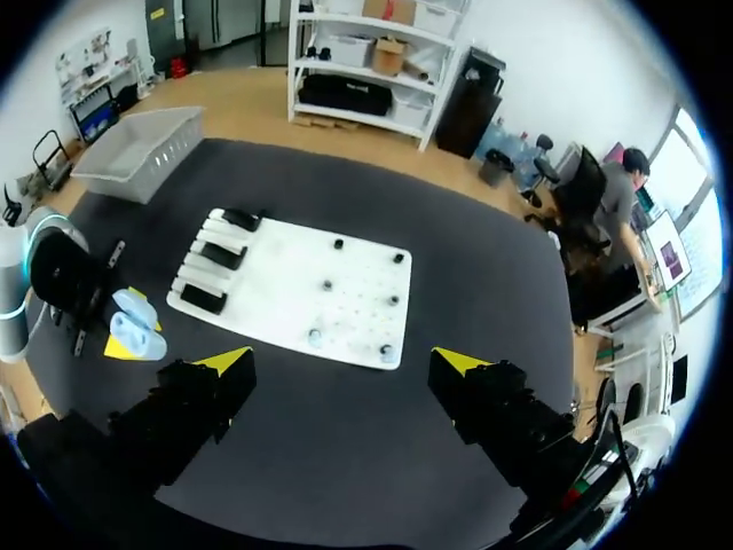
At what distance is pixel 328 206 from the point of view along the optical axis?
0.354m

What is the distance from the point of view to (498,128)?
156.6cm

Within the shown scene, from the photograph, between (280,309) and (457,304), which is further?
(457,304)

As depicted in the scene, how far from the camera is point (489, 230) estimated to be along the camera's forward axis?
38.7 centimetres

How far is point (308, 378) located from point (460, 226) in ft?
1.082

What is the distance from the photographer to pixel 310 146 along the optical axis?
1600mm

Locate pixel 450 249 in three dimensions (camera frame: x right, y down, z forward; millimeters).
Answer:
(153, -29, 350)

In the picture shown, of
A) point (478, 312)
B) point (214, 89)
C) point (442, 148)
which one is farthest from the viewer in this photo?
point (214, 89)

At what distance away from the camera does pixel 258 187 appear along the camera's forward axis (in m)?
0.357

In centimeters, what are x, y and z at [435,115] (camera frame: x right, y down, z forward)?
(64.6, -116.6, 150.4)

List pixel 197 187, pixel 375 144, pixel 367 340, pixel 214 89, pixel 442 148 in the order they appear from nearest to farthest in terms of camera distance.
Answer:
1. pixel 367 340
2. pixel 197 187
3. pixel 375 144
4. pixel 442 148
5. pixel 214 89

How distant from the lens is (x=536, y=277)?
1.170 feet

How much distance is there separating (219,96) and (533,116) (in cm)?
322.1

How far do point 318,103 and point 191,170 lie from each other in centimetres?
173.1

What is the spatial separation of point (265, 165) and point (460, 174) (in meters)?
1.763

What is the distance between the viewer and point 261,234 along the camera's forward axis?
30.9 cm

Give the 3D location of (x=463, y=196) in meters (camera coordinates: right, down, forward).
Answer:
(0.218, -0.139, 0.422)

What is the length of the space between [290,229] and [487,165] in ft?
6.161

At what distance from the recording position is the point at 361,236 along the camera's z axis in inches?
13.21

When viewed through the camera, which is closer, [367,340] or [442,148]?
[367,340]

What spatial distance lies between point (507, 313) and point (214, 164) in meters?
0.567

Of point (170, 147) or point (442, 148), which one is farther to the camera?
point (442, 148)

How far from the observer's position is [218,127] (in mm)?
1625
